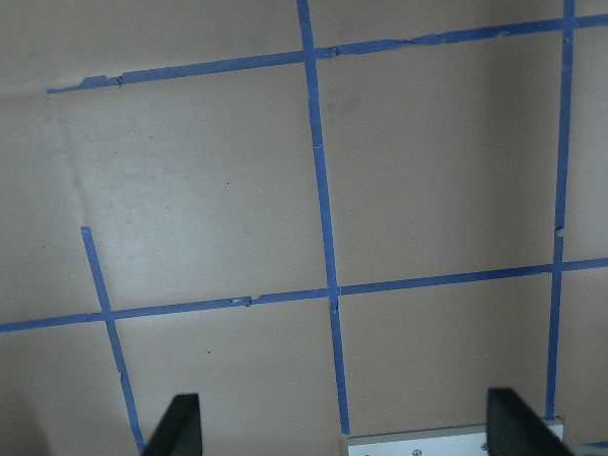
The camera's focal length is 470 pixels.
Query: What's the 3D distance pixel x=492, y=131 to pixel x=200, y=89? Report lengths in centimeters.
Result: 28.1
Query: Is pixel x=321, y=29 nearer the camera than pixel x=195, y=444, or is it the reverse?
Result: pixel x=195, y=444
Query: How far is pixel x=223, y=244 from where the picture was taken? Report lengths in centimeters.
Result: 48.9
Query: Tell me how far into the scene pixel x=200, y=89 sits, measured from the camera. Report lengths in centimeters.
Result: 44.4
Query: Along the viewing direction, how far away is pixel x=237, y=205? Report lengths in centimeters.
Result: 47.7
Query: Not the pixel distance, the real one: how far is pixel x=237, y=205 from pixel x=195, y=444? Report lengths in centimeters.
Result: 35.1
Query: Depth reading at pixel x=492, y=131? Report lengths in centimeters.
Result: 45.5
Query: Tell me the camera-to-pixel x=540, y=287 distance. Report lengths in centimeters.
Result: 50.2
